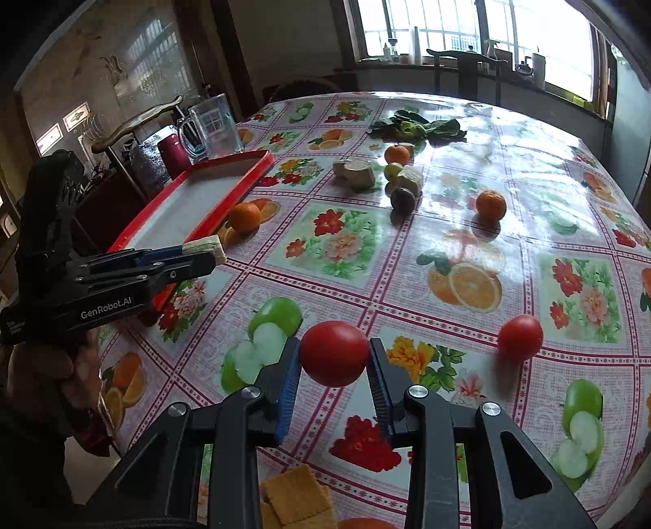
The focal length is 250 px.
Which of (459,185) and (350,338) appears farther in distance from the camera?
(459,185)

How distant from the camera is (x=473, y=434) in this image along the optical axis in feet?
0.195

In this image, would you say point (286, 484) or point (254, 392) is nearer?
point (254, 392)

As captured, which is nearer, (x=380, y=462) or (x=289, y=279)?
(x=380, y=462)

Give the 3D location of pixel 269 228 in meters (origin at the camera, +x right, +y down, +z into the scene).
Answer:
(-0.069, -0.057, 0.267)

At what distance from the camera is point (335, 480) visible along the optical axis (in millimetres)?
111

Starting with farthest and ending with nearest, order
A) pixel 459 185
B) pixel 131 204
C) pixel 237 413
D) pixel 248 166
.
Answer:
pixel 131 204 → pixel 248 166 → pixel 459 185 → pixel 237 413

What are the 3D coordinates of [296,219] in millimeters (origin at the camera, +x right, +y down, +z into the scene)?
(-39, -66, 267)

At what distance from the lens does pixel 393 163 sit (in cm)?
27.4

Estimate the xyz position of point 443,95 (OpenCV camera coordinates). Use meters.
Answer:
(0.641, -1.067, 1.049)

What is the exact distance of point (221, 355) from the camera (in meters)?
0.175

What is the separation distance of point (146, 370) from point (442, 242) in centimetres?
30.1

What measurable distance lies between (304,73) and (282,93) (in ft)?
0.820

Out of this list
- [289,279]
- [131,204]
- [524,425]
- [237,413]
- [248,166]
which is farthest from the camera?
[131,204]

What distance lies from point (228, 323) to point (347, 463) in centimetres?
14.1

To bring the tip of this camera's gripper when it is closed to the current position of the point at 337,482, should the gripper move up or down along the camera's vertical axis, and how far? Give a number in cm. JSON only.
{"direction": "down", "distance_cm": 8.1}

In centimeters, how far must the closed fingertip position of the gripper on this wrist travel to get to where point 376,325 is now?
5.3

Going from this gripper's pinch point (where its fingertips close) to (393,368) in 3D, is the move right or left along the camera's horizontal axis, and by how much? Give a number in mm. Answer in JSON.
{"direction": "right", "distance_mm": 22}

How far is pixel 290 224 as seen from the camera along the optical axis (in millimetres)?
264

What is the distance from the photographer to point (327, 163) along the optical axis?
34.6cm

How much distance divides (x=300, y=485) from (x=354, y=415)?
0.056 metres

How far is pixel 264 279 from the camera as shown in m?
0.219

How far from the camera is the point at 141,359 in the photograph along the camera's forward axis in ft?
0.601

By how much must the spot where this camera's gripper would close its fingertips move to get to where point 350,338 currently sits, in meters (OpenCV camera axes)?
(0.007, -0.011, -0.024)

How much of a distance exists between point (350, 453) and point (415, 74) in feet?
5.578

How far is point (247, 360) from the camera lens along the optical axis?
17.0 centimetres

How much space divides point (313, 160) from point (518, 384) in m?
0.386
